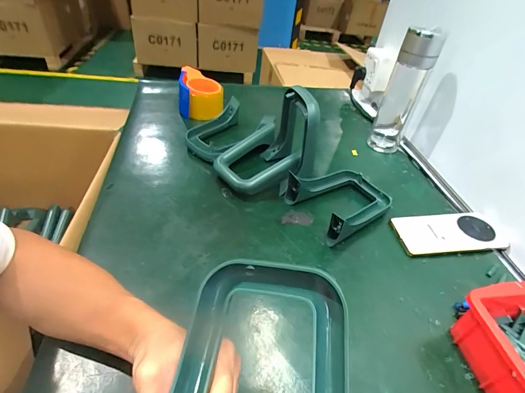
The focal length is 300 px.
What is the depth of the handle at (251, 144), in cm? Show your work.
Edges: (239, 193), (300, 152)
Real size ≈ 13.3 cm
Size in the image = √((300 − 239)² + (193 − 152)²) = 73 px
Depth = focal length × real size ÷ size in the image = 300 × 13.3 ÷ 73 = 54.7 cm
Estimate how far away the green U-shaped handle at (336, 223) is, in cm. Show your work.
Edges: (284, 200), (391, 200)
Real size ≈ 17.5 cm
Size in the image = 391 − 284 = 107 px
Depth = focal length × real size ÷ size in the image = 300 × 17.5 ÷ 107 = 49.1 cm
